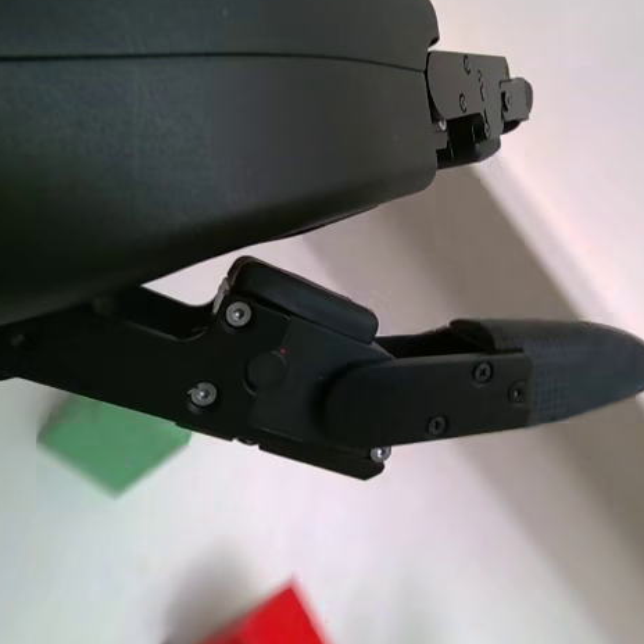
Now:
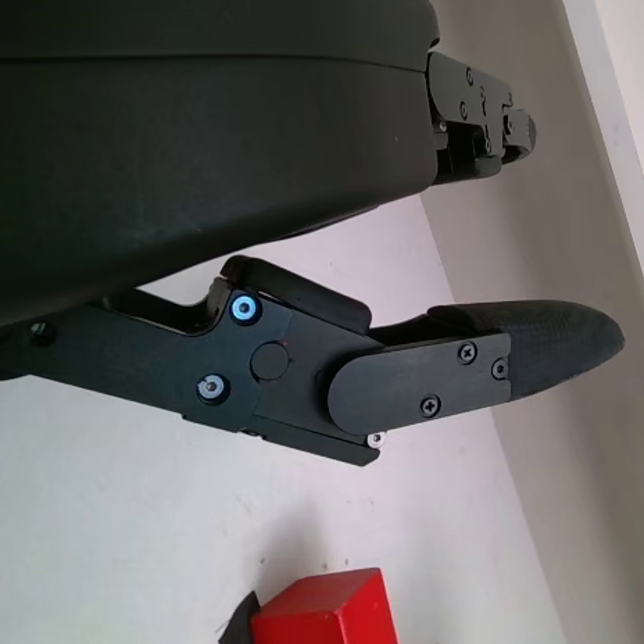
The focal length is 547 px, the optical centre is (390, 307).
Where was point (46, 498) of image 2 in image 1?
out of view
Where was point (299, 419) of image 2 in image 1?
on the gripper
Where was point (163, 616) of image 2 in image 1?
out of view
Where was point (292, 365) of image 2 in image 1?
on the gripper
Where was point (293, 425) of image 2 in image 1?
on the gripper
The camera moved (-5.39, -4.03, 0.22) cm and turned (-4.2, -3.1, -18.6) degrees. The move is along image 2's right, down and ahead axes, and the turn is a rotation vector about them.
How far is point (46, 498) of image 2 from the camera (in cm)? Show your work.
Same point in image 1: out of view, so can't triangulate
Depth by eye ≈ 16.5 cm
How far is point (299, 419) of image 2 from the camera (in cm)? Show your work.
Same point in image 1: it moves with the camera, so can't triangulate
Depth by eye ≈ 8.8 cm
